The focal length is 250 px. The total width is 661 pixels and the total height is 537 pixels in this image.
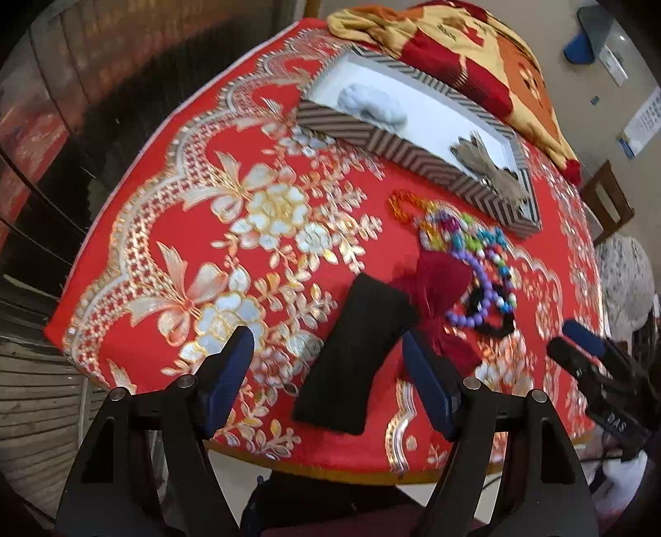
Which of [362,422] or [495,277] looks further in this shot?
[495,277]

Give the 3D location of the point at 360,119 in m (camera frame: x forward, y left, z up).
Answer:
(0.210, -0.032, 0.144)

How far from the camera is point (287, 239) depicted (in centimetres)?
19.9

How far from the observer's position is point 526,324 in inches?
9.11

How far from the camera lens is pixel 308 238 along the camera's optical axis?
0.202 metres

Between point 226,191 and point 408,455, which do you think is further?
point 226,191

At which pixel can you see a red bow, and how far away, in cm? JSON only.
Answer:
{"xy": [444, 302], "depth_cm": 18.6}

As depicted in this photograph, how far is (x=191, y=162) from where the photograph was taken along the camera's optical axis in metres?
0.202

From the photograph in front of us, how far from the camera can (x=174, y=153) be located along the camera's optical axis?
0.661ft

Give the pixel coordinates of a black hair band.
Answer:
(355,355)

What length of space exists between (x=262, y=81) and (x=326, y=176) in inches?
7.35

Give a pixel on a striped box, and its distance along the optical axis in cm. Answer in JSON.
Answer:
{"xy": [397, 149], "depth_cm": 22.9}

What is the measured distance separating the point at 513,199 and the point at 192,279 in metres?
0.333

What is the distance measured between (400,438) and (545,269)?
0.317 m

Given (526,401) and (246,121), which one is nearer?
(526,401)

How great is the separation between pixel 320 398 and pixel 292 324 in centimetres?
5.9

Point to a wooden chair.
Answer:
[607, 203]

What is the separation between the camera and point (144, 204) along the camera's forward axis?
0.591ft

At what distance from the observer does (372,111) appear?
0.769 ft

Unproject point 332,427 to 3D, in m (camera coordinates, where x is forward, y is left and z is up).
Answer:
(0.139, -0.003, -0.099)

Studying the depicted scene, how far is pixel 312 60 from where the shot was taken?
304mm
